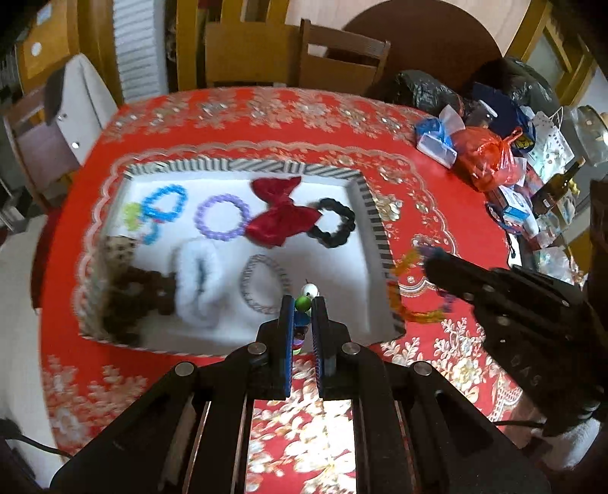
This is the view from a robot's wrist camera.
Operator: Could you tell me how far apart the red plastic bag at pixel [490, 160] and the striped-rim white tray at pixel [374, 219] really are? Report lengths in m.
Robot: 0.400 m
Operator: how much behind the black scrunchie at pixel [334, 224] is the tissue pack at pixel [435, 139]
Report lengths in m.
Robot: 0.127 m
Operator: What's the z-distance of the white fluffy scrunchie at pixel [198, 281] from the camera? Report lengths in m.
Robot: 0.189 m
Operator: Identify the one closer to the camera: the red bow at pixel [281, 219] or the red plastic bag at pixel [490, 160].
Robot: the red bow
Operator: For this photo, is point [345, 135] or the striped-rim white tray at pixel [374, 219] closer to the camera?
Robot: the striped-rim white tray at pixel [374, 219]
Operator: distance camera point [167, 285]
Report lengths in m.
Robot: 0.198 m
